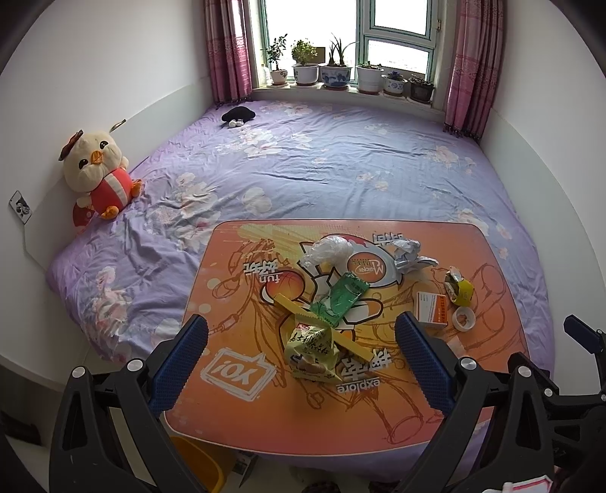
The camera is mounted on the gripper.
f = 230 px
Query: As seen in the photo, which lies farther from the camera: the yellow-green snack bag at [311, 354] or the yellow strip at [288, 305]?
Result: The yellow strip
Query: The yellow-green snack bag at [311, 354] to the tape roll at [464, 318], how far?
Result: 24.7 centimetres
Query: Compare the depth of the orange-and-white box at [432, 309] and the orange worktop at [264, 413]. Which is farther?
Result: The orange-and-white box
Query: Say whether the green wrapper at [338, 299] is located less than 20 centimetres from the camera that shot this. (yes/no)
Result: No
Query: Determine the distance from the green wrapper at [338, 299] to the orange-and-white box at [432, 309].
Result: 13.9 centimetres
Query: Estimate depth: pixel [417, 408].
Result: 21.7 centimetres
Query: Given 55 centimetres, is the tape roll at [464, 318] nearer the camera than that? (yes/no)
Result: Yes
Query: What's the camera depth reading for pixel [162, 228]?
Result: 80.3 centimetres
